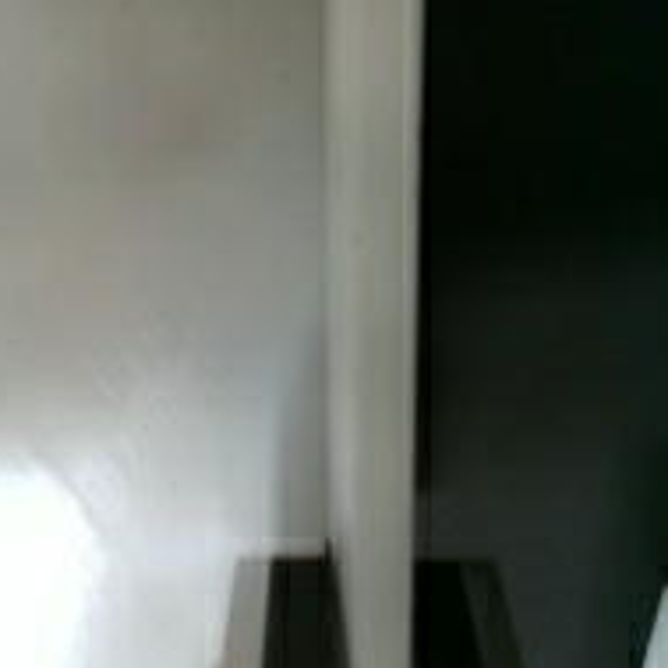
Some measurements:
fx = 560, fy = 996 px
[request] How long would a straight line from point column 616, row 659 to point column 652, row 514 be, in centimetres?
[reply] ~2 centimetres
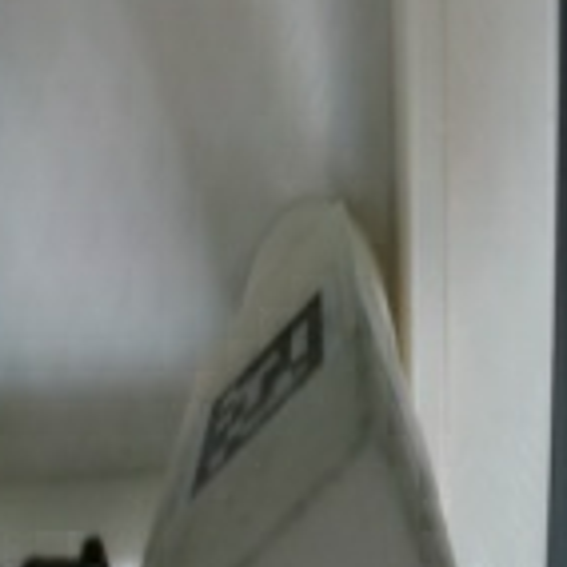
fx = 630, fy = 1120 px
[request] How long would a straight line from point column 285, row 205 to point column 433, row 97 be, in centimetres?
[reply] ~4 centimetres
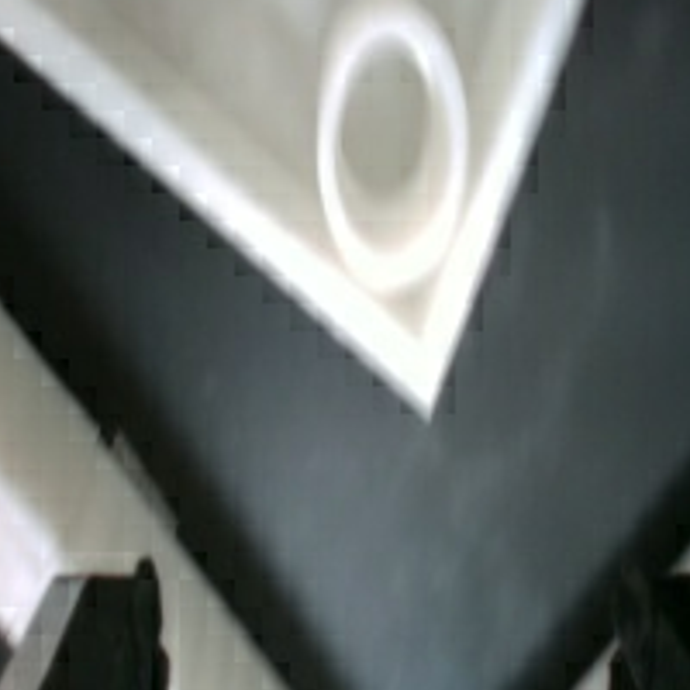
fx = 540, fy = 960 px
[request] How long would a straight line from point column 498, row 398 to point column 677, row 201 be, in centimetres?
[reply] ~6 centimetres
